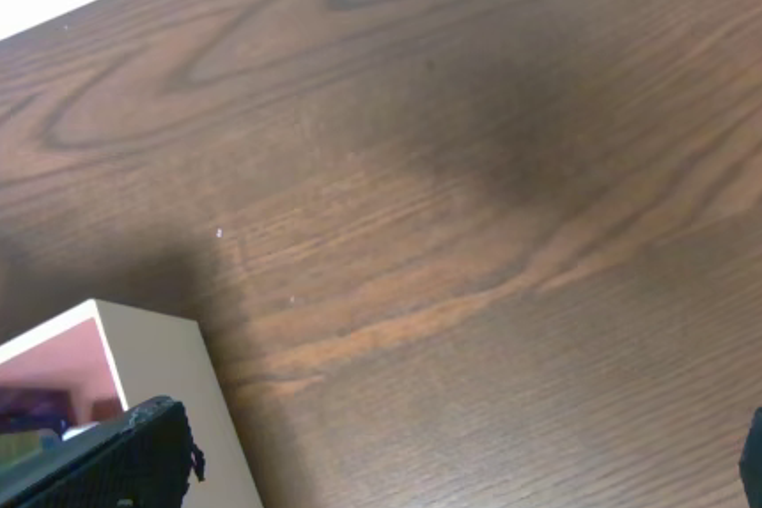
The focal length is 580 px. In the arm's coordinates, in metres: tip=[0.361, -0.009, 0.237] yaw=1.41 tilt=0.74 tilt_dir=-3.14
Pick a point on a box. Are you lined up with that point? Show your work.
Box: pixel (116, 353)
Spot straight below the gripper: (525, 429)
Offset right in the image ≈ -0.193 m
Offset up in the image ≈ 0.035 m
Image right, in the arm's axes = (cos(yaw), sin(yaw)) = (cos(1.41), sin(1.41)) = (0.160, 0.987)
Image up, in the arm's axes = (-sin(yaw), cos(yaw)) = (-0.987, 0.160)
Move = offset right * image right + offset up * image up = -0.193 * (0.160, 0.987) + 0.035 * (-0.987, 0.160) = (-0.065, -0.185) m
New position = tip + move = (0.361, -0.009) + (-0.065, -0.185) = (0.296, -0.194) m
Distance to move = sqrt((-0.065)^2 + (-0.185)^2) = 0.196 m
Lined up (within 0.02 m)? 0.196 >= 0.02, so no
